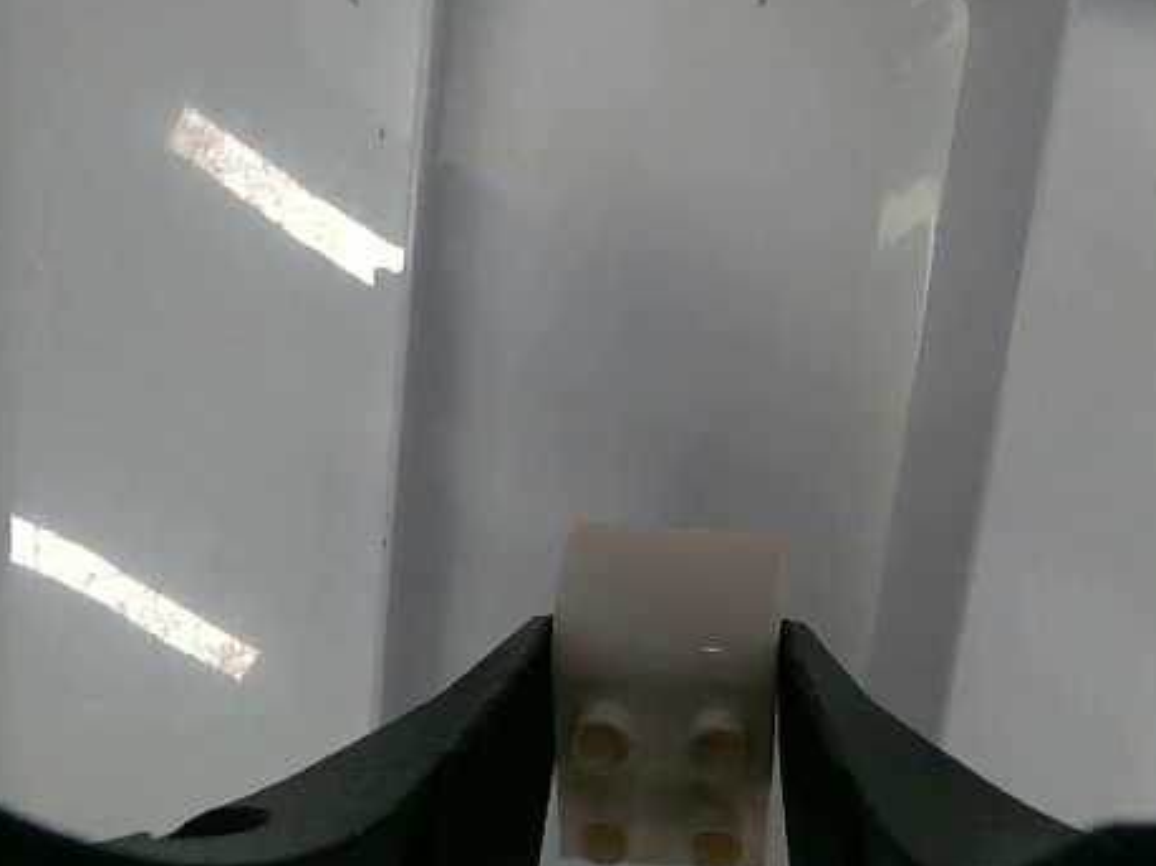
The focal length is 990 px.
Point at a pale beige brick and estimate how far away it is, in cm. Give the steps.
Position in the image: (665, 703)
Edge pixels: (657, 865), (670, 532)
Apparent size = sqrt((670 - 657)^2 + (865 - 532)^2) = 333 px
Real size: about 4.7 cm
Depth = focal length * real size / apparent size = 990 * 4.7 / 333 = 14.0 cm
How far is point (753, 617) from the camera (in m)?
0.13
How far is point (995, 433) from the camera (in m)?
0.21
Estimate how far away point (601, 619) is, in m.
0.13
